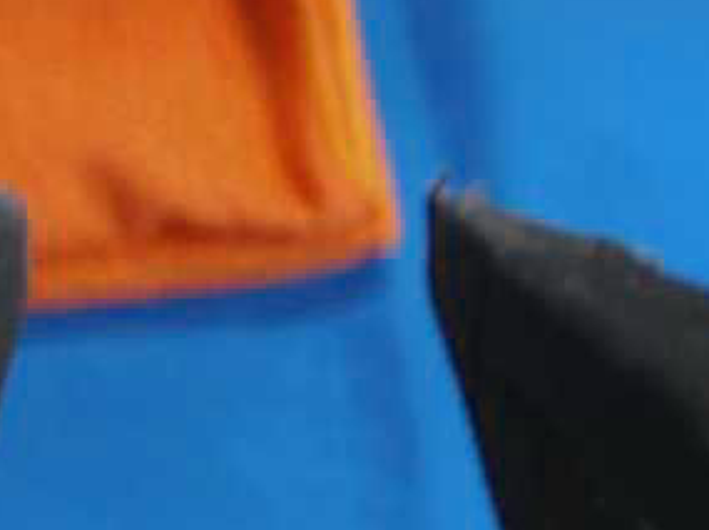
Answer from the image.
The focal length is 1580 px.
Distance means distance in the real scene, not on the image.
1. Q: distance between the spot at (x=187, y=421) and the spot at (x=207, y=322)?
It's about 2.2 cm.
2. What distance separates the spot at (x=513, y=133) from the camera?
It's roughly 36.1 cm from the lens.
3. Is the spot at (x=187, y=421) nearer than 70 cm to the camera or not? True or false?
true
